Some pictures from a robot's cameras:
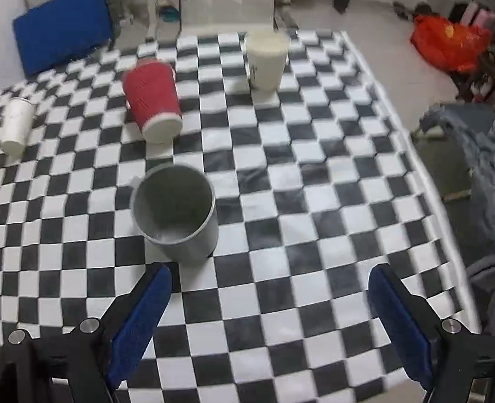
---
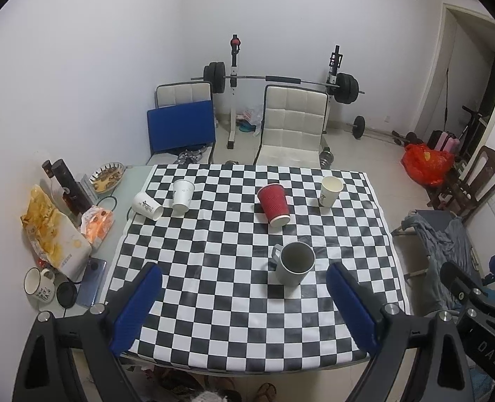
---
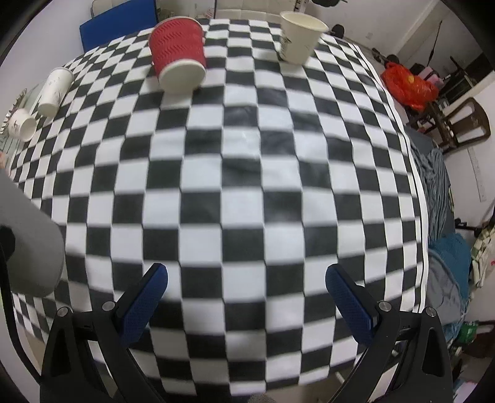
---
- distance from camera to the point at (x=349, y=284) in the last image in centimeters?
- 8.4 cm, roughly.
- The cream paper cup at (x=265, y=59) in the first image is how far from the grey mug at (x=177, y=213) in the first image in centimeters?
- Somewhere around 25.8 cm.
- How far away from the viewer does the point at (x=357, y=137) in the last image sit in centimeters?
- 22.9 cm from the camera.
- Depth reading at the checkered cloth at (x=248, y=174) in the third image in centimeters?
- It's 20.1 cm away.
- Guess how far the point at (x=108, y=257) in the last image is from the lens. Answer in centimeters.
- Roughly 17.0 cm.
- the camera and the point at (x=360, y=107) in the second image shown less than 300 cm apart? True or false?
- True.
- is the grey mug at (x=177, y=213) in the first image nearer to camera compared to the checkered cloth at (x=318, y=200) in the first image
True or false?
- True.
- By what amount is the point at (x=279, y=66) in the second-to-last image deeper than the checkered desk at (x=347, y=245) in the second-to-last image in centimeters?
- That's about 133.9 cm.
